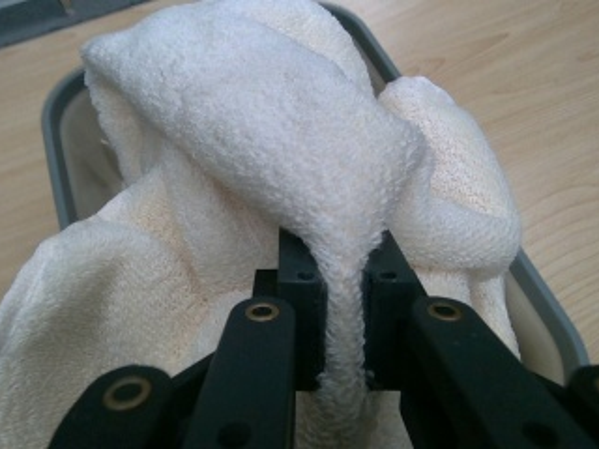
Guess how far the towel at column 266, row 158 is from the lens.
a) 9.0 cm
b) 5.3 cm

a) 9.0 cm

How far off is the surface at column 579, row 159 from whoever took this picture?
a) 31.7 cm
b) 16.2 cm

a) 31.7 cm

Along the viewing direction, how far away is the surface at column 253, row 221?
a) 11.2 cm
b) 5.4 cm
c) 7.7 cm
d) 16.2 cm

a) 11.2 cm

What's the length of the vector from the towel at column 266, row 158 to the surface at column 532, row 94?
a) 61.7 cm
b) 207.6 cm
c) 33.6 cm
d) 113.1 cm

c) 33.6 cm

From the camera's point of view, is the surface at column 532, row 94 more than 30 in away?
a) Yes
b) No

b) No

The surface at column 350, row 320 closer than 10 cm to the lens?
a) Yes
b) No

a) Yes

